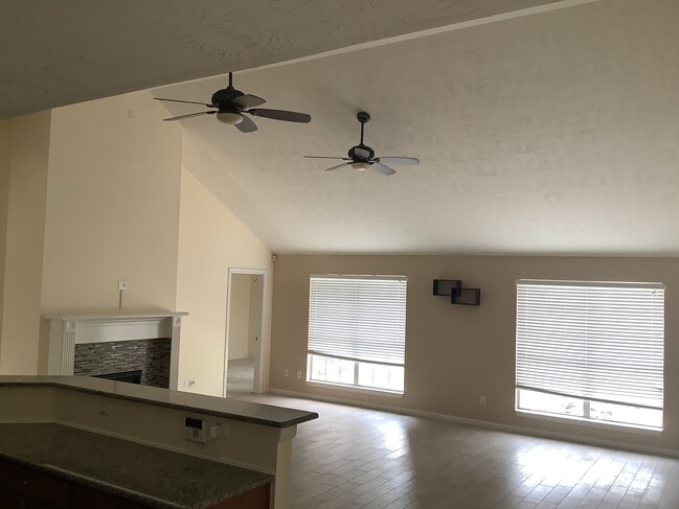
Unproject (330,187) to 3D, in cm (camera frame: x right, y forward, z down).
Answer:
(-12, 750, -87)

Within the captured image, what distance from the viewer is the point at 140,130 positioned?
6.88m

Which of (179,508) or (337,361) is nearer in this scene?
(179,508)

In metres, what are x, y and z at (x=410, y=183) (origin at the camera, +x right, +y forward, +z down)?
(0.84, 6.85, -0.84)

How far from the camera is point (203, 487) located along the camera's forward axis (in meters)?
2.27

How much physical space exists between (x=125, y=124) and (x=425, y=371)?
5.14 metres

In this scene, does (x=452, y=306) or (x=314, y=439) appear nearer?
(x=314, y=439)

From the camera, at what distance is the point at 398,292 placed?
28.4 feet

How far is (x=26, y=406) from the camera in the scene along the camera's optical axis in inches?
128

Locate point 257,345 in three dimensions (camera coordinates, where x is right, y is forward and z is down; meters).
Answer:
(-1.36, 9.69, 1.52)

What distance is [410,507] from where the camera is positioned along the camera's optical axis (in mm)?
4765

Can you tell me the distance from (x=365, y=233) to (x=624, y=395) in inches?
153

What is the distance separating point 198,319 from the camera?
8.37 m

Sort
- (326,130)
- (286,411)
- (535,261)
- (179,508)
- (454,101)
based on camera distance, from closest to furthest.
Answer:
(179,508)
(286,411)
(454,101)
(326,130)
(535,261)

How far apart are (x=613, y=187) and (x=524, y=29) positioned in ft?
7.27

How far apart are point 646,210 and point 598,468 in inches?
107

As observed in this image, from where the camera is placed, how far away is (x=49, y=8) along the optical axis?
189 cm

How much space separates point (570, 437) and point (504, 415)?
0.84m

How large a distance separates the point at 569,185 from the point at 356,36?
4.66m

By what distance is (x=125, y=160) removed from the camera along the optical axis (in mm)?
6670

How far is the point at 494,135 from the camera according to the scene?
18.6ft

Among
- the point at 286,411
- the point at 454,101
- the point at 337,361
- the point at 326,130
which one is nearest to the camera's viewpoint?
the point at 286,411
